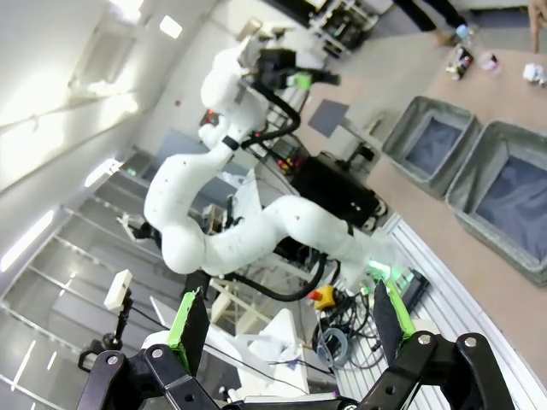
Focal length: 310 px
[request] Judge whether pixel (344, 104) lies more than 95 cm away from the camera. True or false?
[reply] true
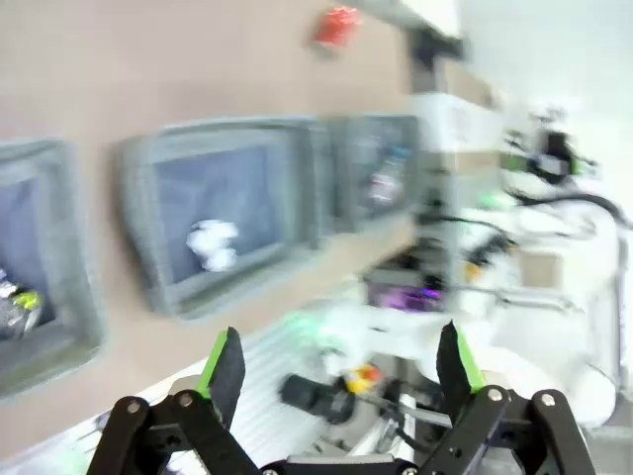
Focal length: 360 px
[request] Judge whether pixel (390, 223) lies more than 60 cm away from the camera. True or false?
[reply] true
